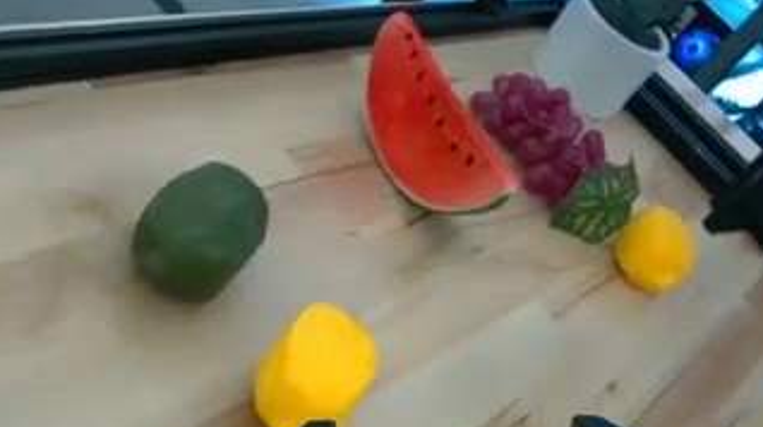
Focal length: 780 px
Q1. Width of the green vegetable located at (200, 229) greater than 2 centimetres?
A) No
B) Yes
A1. B)

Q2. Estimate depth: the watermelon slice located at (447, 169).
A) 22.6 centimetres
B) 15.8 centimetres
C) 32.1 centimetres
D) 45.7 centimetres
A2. D)

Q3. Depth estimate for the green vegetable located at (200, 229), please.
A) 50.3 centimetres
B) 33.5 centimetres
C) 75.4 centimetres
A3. B)

